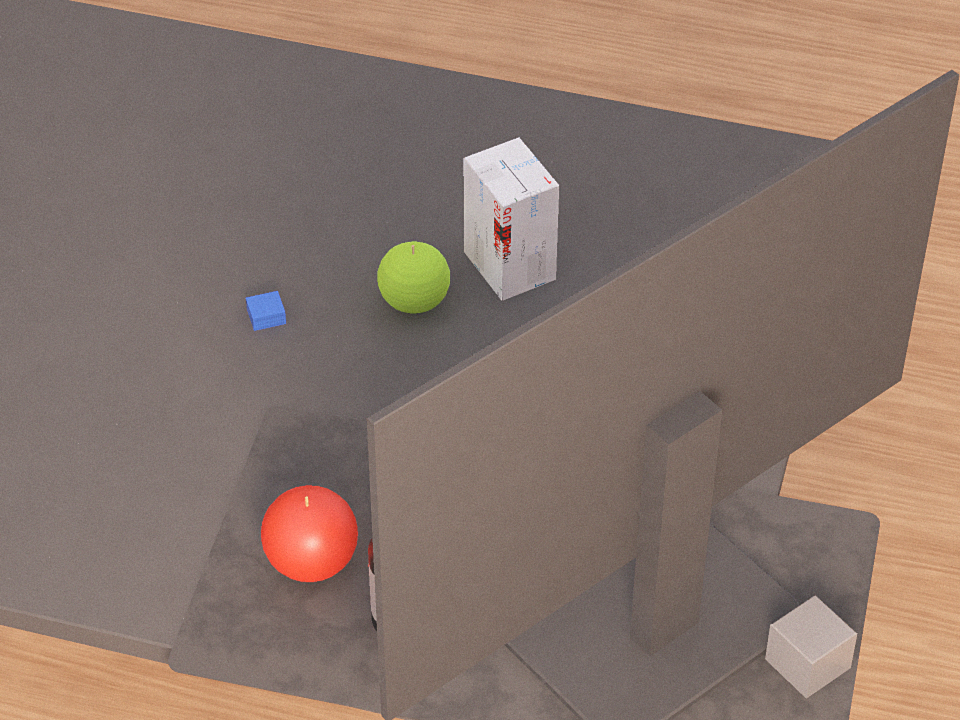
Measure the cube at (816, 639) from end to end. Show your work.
True size ≈ 6.9 cm
Endpoints: (782, 675), (839, 617)
Size in the image = √((839 − 782)² + (675 − 617)²) = 81 px
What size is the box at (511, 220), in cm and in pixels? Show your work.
True size ≈ 14.9 cm
Endpoints: (511, 140), (511, 296)
Size in the image = 296 − 140 = 156 px
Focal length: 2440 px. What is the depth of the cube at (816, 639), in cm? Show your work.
Depth = focal length × true size ÷ size in the image = 2440 × 6.9 ÷ 81 = 207.9 cm
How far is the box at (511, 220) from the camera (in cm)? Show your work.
Depth = focal length × true size ÷ size in the image = 2440 × 14.9 ÷ 156 = 233.1 cm
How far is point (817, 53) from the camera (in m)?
3.65
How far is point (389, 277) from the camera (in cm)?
227.7
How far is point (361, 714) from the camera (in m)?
2.85
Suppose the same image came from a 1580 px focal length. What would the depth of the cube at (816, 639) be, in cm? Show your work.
Depth = focal length × true size ÷ size in the image = 1580 × 6.9 ÷ 81 = 134.6 cm
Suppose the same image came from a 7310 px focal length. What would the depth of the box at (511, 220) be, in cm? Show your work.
Depth = focal length × true size ÷ size in the image = 7310 × 14.9 ÷ 156 = 698.2 cm
